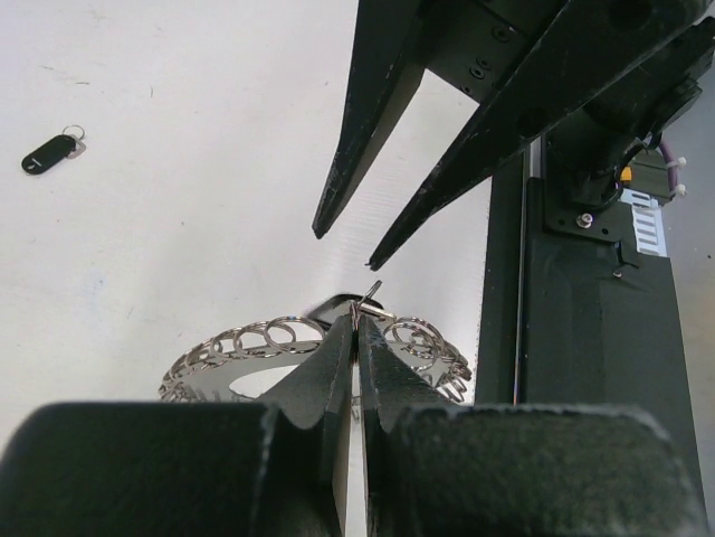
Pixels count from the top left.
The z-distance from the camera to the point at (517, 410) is 3 cm.
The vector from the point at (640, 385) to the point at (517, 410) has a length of 37 cm.
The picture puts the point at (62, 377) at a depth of 30 cm.
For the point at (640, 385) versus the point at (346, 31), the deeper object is the point at (346, 31).
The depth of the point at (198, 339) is 32 cm.
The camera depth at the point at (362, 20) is 12 cm.
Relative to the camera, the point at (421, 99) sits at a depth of 46 cm.
